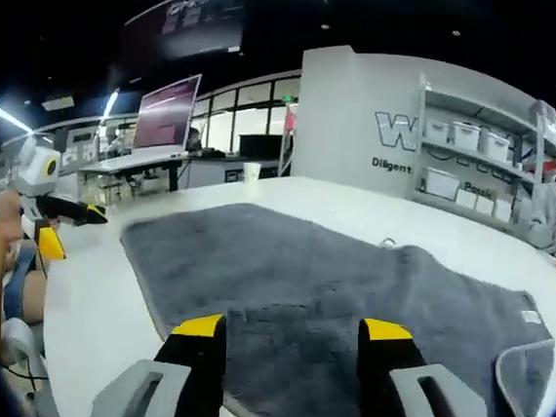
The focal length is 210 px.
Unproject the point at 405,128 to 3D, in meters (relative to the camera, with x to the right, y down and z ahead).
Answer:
(1.578, -1.056, 2.111)

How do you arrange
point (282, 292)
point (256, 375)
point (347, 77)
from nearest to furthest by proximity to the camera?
point (256, 375), point (282, 292), point (347, 77)

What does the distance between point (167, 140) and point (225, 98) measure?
4.75 m

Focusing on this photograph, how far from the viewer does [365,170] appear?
8.331 feet

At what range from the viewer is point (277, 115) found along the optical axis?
3758 mm

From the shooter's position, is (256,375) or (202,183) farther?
(202,183)

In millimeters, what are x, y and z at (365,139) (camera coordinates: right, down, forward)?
(1135, -929, 2457)

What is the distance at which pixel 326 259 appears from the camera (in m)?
0.27

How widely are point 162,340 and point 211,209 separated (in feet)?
1.12

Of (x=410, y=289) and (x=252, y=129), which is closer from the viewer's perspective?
(x=410, y=289)

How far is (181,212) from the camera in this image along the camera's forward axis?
0.41 m

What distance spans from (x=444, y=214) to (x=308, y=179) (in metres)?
0.74

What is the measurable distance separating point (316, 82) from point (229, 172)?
1.82 m

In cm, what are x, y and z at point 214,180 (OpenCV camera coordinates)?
(-73.8, -33.0, 230.9)

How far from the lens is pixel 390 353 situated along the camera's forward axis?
5.8 centimetres

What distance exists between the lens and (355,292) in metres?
0.20

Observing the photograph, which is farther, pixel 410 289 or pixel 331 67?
pixel 331 67

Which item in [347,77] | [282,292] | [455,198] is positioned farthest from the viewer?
[347,77]

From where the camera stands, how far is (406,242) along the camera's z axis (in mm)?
367

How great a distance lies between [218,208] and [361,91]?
9.017 ft

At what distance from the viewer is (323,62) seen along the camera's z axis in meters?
2.44

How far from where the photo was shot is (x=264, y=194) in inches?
26.69

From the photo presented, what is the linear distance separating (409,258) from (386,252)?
0.152 ft
